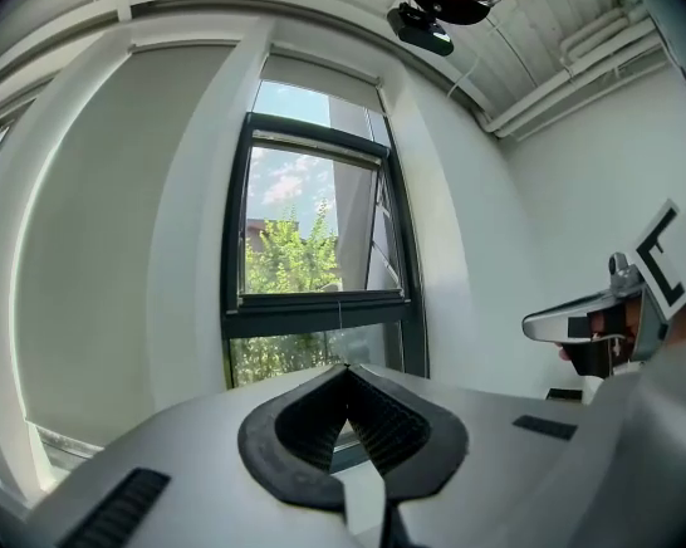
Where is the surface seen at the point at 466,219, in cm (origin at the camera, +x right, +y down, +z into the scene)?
(48.9, -21.6, 65.8)

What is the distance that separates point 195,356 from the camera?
0.846 feet

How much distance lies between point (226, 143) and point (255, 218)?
0.400m

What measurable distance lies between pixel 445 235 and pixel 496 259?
1.049ft

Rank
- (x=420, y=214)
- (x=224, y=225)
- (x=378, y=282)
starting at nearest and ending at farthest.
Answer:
(x=224, y=225) → (x=420, y=214) → (x=378, y=282)

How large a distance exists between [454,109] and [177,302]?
182.1 cm

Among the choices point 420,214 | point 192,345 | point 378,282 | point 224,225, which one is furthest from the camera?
point 378,282

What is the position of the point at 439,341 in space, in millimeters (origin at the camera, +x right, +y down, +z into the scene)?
(390, 275, 703)

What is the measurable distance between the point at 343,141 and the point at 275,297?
0.761 metres

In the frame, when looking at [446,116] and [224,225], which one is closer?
[224,225]

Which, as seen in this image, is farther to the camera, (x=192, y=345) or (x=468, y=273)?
(x=468, y=273)

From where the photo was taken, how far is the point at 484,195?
0.813m

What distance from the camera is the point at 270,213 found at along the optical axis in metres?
0.814

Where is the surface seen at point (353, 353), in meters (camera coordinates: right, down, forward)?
(0.050, 0.378, 0.860)

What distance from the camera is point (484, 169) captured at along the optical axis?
93.2cm

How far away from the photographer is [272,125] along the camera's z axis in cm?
65.7

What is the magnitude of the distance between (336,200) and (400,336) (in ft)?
2.447

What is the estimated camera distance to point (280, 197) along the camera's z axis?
82.2cm

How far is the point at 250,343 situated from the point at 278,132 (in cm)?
86.5

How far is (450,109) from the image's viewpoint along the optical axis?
96.5 centimetres

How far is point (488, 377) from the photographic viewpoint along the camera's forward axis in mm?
562

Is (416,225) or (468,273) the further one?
(416,225)

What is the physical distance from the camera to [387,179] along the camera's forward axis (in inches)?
34.66
